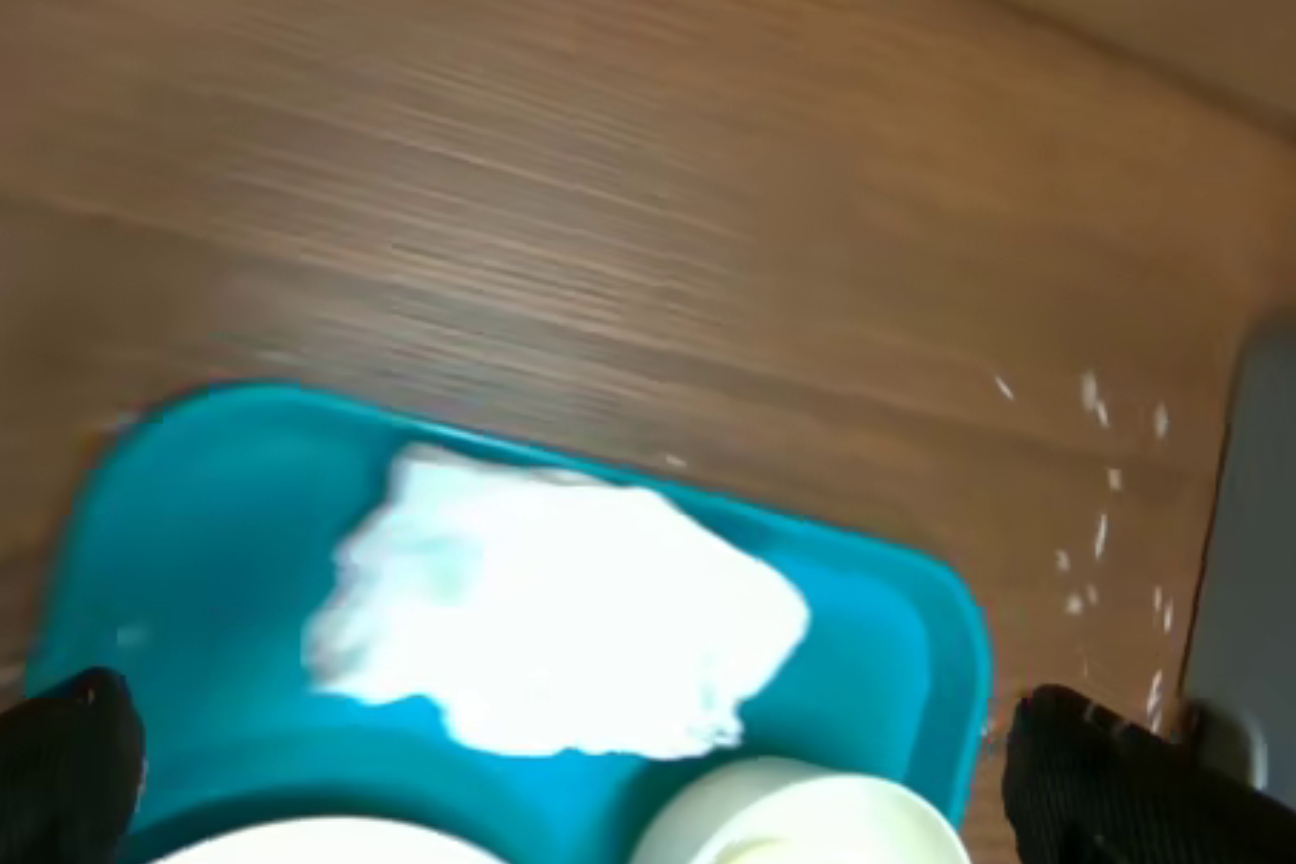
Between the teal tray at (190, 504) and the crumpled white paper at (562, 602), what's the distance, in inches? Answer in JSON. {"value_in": 4.3}
